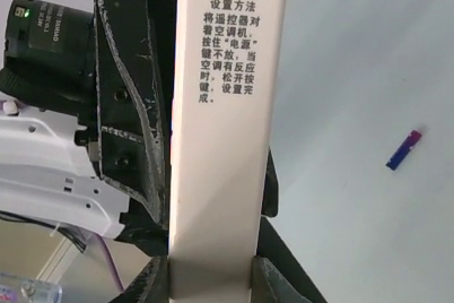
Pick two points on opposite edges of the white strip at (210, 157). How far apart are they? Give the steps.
True size ≈ 2.8 cm
Endpoints: (171, 156), (265, 160)
Size in pixels = sqrt((265 - 171)^2 + (160 - 156)^2) = 94 px
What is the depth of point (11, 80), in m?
0.270
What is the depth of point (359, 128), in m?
0.487
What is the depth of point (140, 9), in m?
0.175
